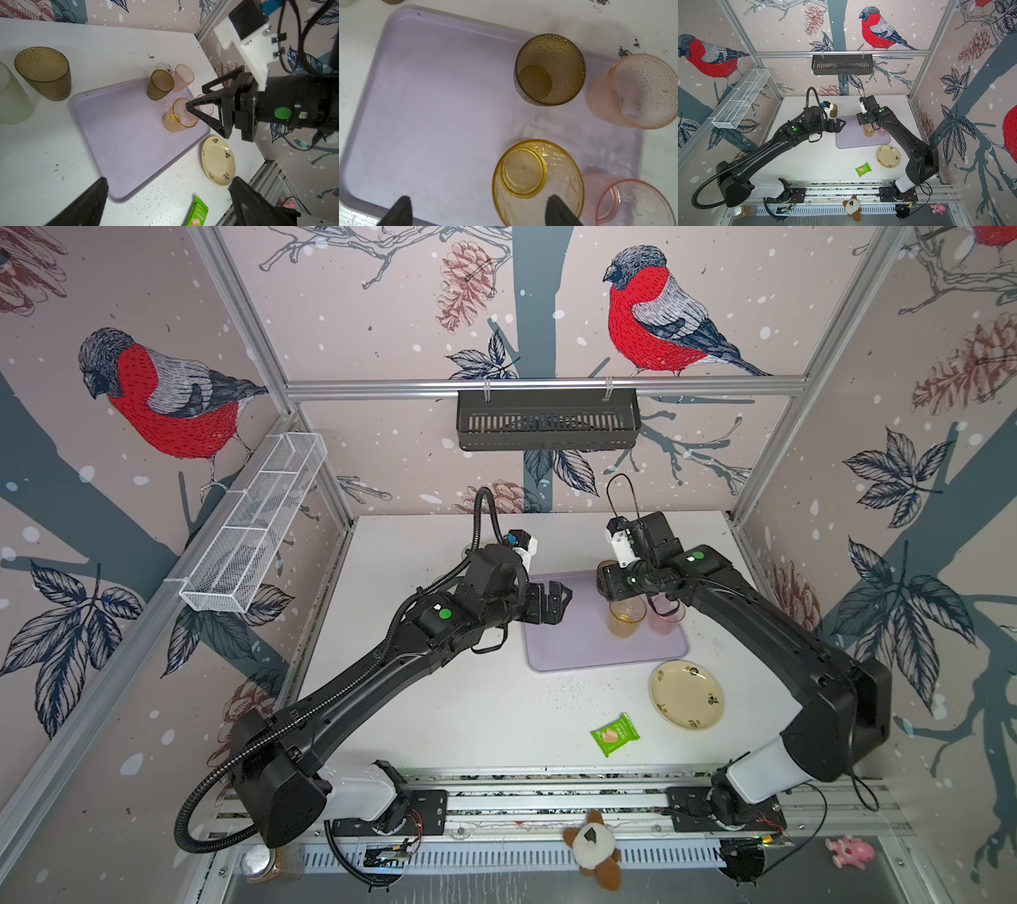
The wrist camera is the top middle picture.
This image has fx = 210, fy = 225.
The lateral correction needed for the tray at (440, 113) is to the left.
The approach-axis offset between the TCP and the tray at (440, 113) is 18.8 cm.
